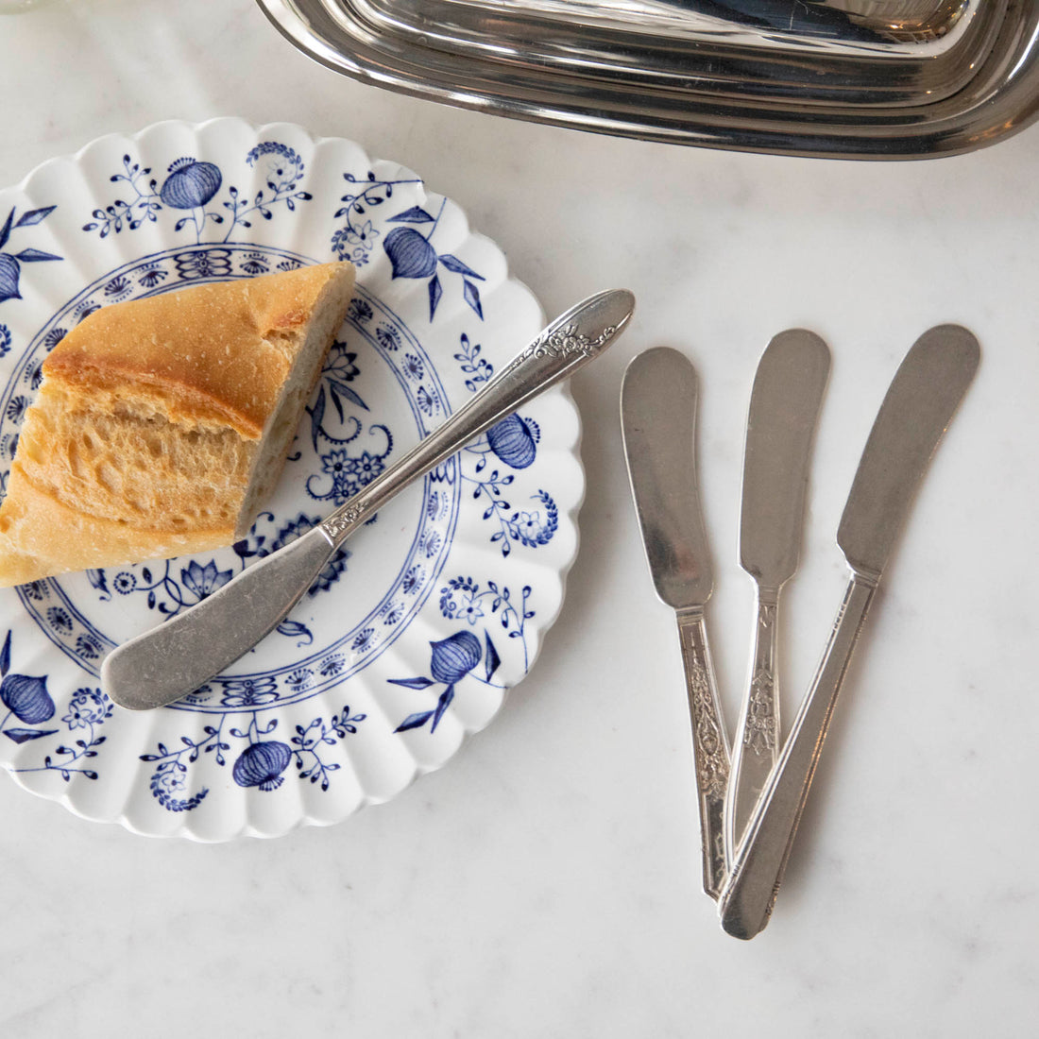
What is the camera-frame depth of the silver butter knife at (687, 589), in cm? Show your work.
Opposite edges: (659, 345), (704, 891)
True span parallel to the image plane ≈ 13.6 cm
Span in pixels = sqrt((704 - 659)^2 + (891 - 345)^2) = 548 px
Focal length ≈ 2870 px
Depth = focal length * true span / span in pixels = 2870 * 13.6 / 548 = 71.2 cm
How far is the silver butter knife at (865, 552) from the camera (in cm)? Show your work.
Opposite edges: (954, 324), (723, 929)
True span parallel to the image plane ≈ 16.1 cm
Span in pixels = sqrt((954 - 723)^2 + (929 - 324)^2) = 648 px
Depth = focal length * true span / span in pixels = 2870 * 16.1 / 648 = 71.3 cm
